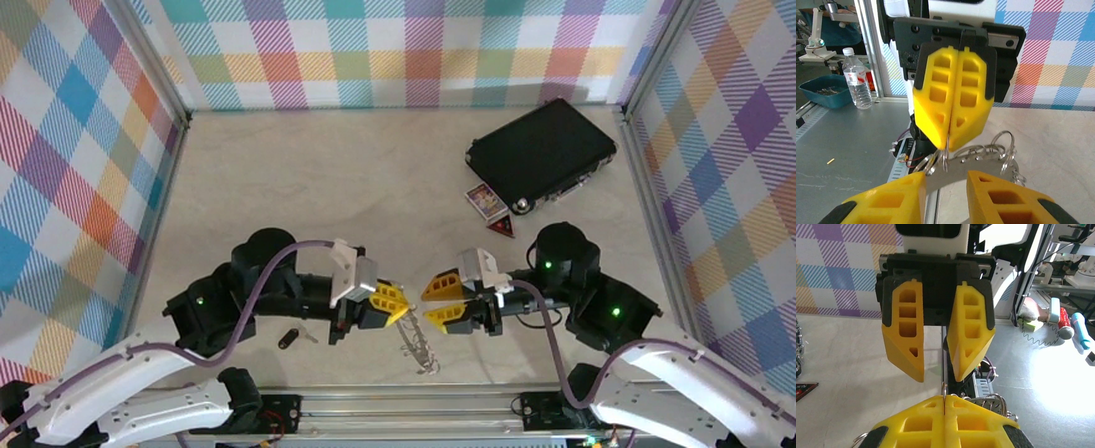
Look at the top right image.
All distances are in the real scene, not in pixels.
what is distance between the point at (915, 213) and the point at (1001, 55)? 5.3 in
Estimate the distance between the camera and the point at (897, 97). 31.4 in
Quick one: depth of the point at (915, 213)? 2.7 in
